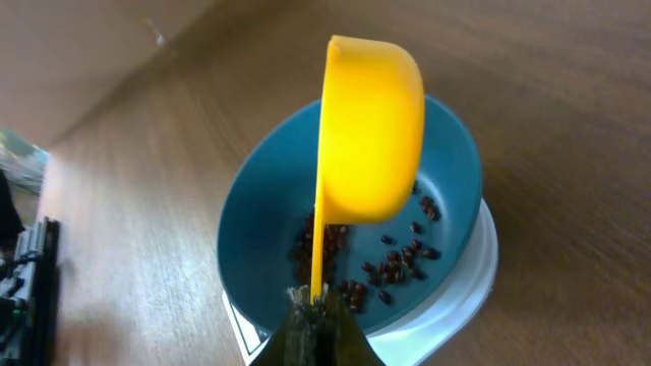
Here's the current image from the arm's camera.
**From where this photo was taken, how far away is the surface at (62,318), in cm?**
42.3

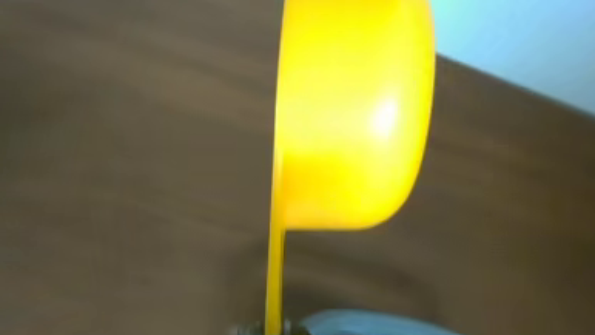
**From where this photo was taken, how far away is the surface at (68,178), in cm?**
33.9

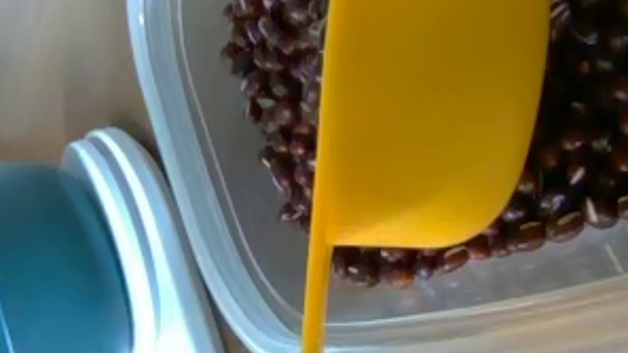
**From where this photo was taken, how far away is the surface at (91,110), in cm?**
51.1

